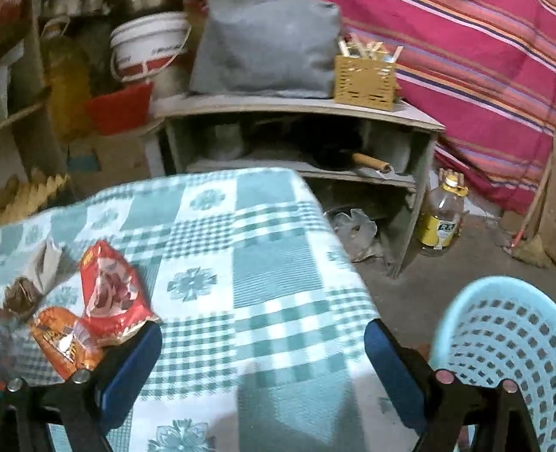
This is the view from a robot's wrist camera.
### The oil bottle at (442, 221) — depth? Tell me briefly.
Approximately 34.3 inches.

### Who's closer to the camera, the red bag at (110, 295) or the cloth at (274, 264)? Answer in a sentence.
The red bag is nearer.

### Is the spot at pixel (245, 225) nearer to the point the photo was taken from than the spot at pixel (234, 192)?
Yes

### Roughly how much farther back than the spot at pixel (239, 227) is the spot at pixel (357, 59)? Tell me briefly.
9.4 inches more distance.

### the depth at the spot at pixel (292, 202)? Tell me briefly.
About 13.5 inches from the camera.

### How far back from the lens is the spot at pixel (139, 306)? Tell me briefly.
7.9 inches, roughly.

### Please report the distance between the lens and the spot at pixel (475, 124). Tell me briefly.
32.3 inches, roughly.

